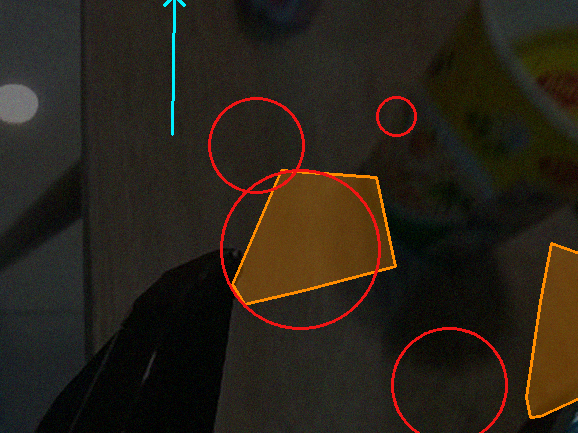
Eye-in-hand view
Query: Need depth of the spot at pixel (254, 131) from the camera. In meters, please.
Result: 0.284 metres
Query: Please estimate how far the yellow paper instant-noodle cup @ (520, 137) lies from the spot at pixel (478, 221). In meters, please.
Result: 0.049 metres
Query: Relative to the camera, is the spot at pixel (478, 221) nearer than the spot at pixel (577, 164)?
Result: no
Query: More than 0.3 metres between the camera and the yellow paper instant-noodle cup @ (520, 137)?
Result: no
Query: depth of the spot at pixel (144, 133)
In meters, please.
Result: 0.260 metres
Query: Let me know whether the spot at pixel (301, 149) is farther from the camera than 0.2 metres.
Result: yes
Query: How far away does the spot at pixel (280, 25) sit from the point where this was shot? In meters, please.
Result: 0.321 metres
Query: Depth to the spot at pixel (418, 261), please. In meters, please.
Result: 0.280 metres
